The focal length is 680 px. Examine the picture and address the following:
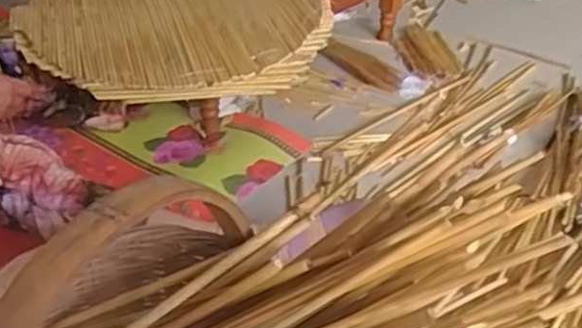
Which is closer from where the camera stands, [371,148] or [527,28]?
[371,148]

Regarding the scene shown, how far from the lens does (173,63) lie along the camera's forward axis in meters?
1.230

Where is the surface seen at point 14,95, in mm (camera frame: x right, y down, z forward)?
(-418, -103, 996)

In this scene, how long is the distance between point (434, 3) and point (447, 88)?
0.529 m

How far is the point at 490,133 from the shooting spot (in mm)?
1489

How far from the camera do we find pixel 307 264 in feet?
2.120

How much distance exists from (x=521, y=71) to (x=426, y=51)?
230 mm

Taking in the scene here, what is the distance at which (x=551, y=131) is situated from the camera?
1.485 meters

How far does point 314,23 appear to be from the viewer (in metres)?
1.320

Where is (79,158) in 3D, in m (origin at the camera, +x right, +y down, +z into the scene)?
(-0.451, -0.012, 1.403)

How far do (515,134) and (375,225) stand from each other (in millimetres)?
935

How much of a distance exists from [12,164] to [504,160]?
986 mm

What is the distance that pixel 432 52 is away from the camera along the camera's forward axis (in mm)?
1791

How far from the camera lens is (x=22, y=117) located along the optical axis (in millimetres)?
1342

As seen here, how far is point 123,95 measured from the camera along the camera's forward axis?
45.32 inches

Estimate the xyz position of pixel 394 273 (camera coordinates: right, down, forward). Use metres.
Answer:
(0.090, 0.098, 0.611)

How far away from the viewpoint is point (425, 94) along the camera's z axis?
1635 millimetres

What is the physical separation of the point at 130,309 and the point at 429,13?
5.002 feet

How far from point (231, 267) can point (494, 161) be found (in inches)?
36.23
